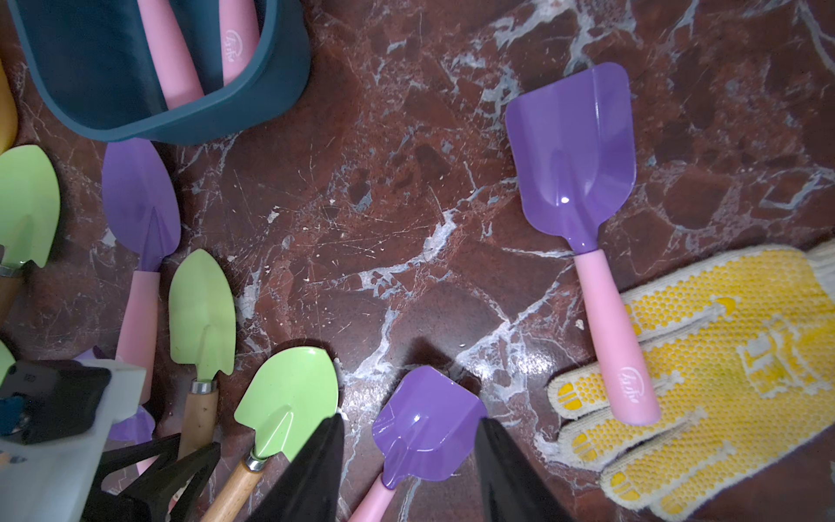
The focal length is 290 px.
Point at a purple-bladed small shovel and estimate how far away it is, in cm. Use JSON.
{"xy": [137, 191], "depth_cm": 24.2}
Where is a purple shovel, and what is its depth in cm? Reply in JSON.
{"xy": [424, 426], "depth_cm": 22.6}
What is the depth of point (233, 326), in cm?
24.7
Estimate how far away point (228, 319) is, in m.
0.247
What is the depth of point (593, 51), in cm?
18.8
